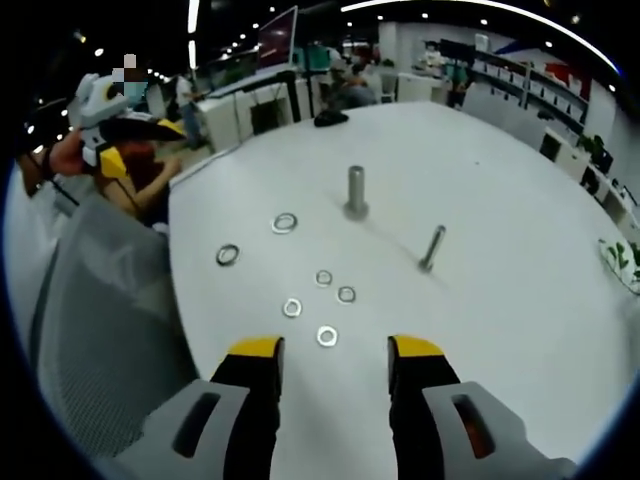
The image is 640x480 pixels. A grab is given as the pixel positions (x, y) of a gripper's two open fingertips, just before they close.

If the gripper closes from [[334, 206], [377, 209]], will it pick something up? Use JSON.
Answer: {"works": false, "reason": "misses"}

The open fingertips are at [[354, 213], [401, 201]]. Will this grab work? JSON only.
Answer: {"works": false, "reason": "misses"}

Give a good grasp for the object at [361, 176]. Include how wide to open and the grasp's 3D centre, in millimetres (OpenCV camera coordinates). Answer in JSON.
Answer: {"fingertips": [[336, 190], [376, 191]], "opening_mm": 46, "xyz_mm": [35, -63, 243]}

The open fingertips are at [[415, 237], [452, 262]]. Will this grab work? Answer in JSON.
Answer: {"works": true}

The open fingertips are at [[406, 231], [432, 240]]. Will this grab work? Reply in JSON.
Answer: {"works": false, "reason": "finger_hits_object"}

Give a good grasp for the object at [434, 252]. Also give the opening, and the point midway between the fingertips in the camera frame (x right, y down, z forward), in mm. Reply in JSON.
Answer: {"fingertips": [[417, 241], [448, 260]], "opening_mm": 36, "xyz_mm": [102, 6, 186]}

